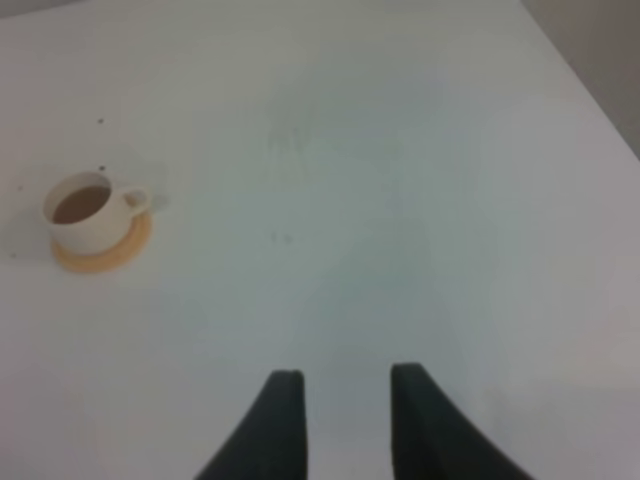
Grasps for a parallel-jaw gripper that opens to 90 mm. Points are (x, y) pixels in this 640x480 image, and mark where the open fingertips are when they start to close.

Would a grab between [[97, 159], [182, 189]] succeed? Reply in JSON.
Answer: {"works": false, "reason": "misses"}

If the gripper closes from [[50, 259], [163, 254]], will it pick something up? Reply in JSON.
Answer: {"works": false, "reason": "slips"}

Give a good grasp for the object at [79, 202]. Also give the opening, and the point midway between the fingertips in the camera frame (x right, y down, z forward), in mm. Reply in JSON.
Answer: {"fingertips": [[42, 227], [160, 212]], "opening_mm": 90, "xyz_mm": [-171, -16, 477]}

